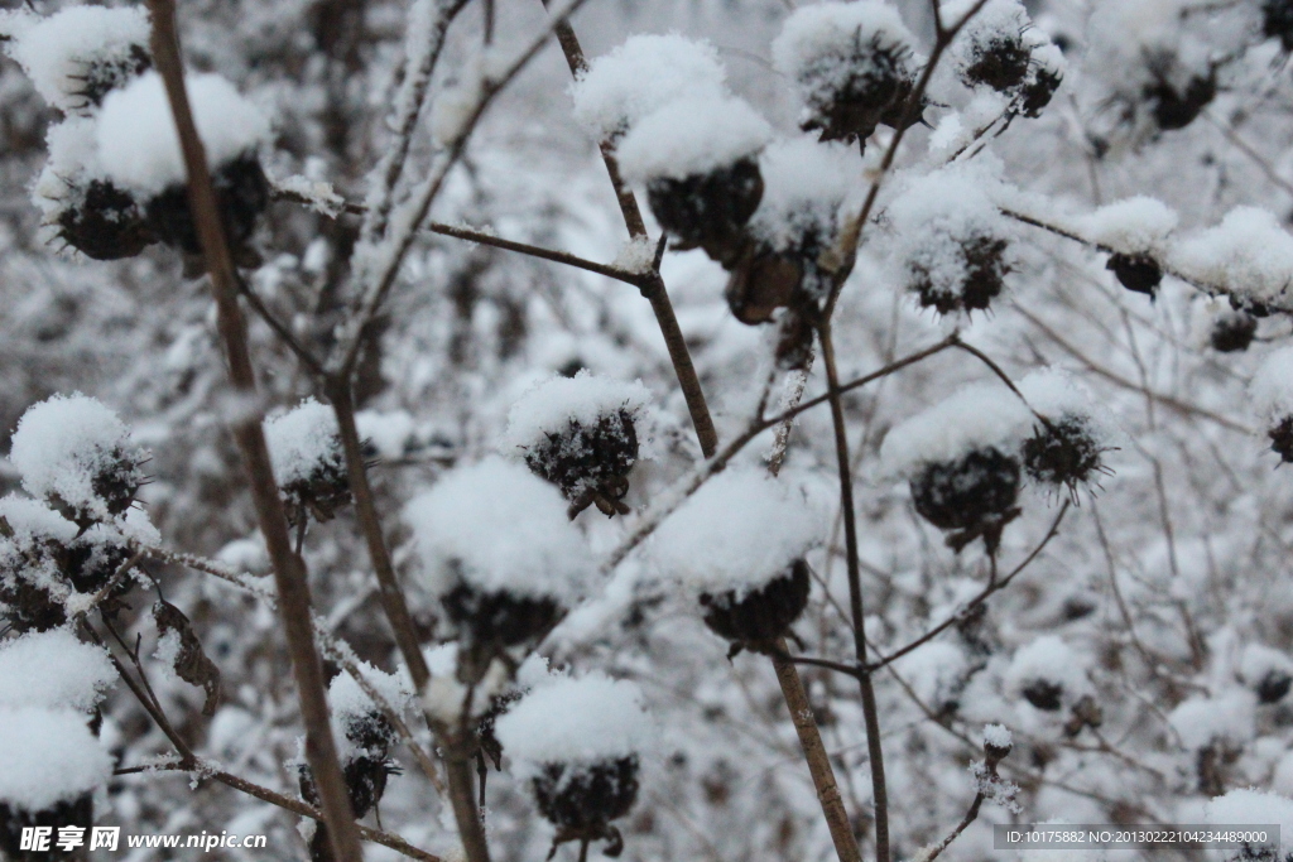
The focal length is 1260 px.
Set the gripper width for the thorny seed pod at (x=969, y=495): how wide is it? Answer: approximately 2.2 centimetres
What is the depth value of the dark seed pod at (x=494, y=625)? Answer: approximately 24.1 centimetres
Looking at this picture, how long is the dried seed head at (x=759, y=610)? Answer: approximately 2.3 centimetres
